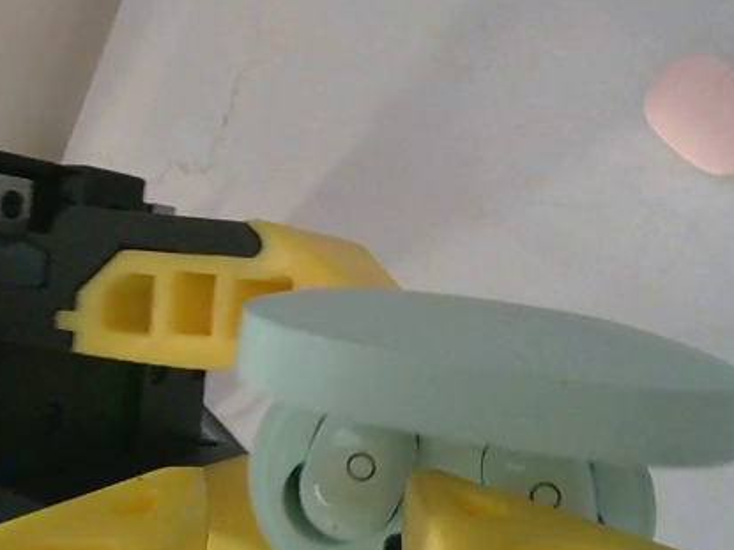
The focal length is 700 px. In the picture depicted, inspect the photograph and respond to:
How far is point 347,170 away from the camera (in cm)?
46.0

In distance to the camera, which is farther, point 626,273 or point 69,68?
point 69,68

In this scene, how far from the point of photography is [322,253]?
0.374 ft

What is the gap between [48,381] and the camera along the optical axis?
13.5 centimetres

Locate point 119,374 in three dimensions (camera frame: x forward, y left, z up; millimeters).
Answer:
(151, 55, -22)

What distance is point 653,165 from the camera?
0.355m

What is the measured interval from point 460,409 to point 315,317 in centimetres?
2.0

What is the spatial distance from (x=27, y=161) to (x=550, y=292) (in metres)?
0.296

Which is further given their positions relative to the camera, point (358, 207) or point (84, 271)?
point (358, 207)

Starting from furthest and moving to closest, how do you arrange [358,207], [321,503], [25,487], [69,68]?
1. [69,68]
2. [358,207]
3. [25,487]
4. [321,503]

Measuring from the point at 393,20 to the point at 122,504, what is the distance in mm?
418

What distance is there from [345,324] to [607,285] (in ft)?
1.021

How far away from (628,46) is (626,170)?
0.064 meters

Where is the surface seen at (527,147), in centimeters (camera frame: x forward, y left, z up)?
(39.1, -8.8, 7.1)

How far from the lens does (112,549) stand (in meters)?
0.068

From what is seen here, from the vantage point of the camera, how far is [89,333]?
11.7cm

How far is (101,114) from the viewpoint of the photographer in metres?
0.626

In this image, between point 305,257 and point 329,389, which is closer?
point 329,389

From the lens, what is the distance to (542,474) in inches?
3.79

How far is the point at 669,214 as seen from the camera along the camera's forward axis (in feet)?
1.147

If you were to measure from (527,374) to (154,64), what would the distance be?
58.8cm

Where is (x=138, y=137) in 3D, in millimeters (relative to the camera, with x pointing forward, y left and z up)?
(590, 201, 122)

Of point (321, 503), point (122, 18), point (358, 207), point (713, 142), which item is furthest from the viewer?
point (122, 18)
